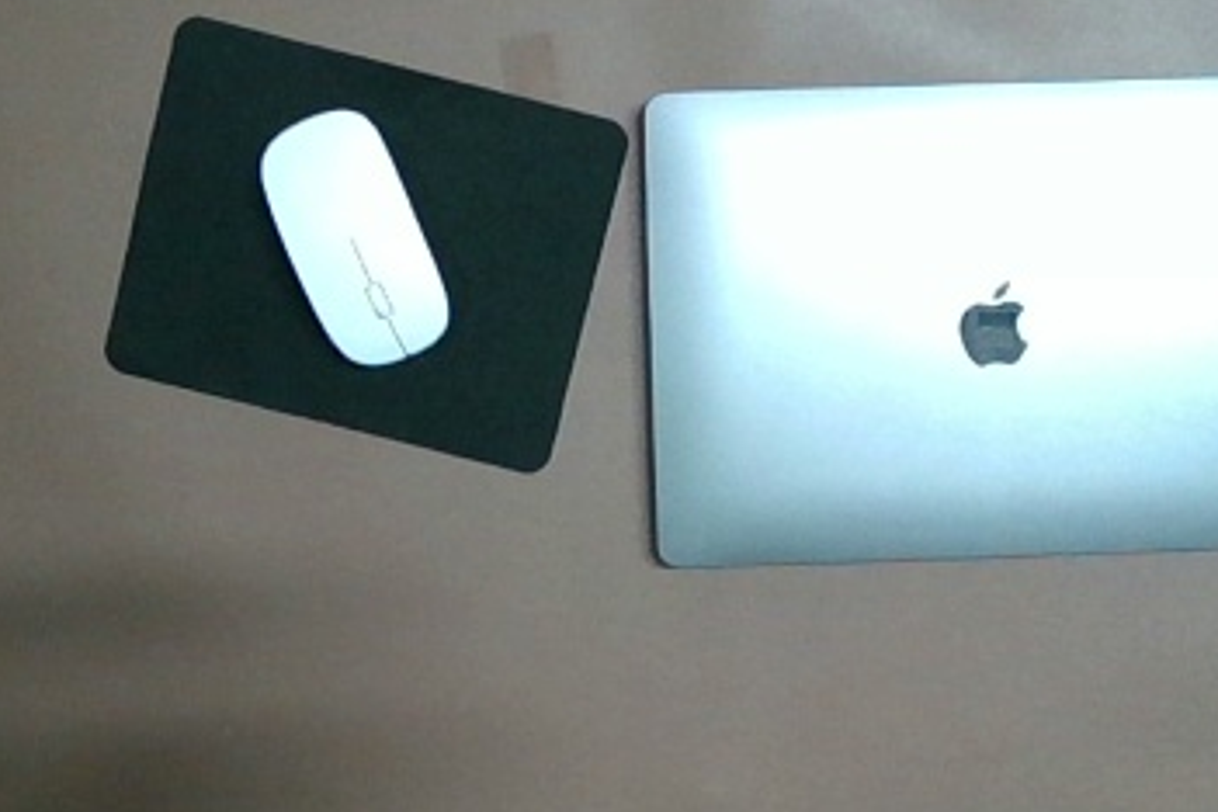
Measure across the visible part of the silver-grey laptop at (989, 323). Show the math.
True size ~ 20.9 cm
Edges: (983, 84), (996, 553)
Apparent size = sqrt((996 - 983)**2 + (553 - 84)**2) = 469 px
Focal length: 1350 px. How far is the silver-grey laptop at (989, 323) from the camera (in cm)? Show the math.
Distance = focal length * true size / apparent size = 1350 * 20.9 / 469 = 60.2 cm
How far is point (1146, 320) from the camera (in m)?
0.601
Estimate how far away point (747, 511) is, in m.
0.610
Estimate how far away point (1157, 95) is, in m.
0.592
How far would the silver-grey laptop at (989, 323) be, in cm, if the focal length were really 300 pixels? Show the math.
Distance = focal length * true size / apparent size = 300 * 20.9 / 469 = 13.4 cm
